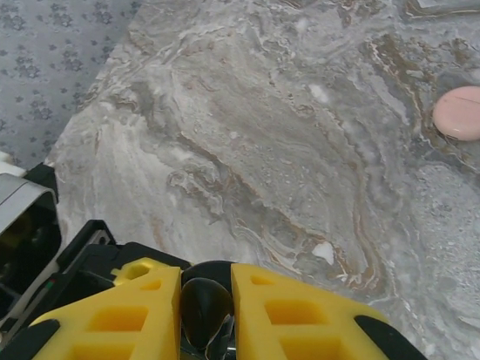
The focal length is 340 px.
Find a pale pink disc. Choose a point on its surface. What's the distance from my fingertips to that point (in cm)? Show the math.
Where the fingertips would meet: pixel (206, 280), depth: about 9.3 cm
Pale pink disc: pixel (458, 112), depth: about 29.4 cm
Ahead = object depth - fingertip depth = 29.4 - 9.3 = 20.1 cm
Right of the fingertips: about 22.3 cm
Down from the fingertips: about -7.0 cm
Distance = sqrt(ahead^2 + right^2 + down^2) = sqrt(20.1^2 + 22.3^2 + (-7.0)^2) = 30.8 cm
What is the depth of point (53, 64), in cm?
65.7
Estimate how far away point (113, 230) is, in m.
0.486
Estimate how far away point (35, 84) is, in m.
0.647
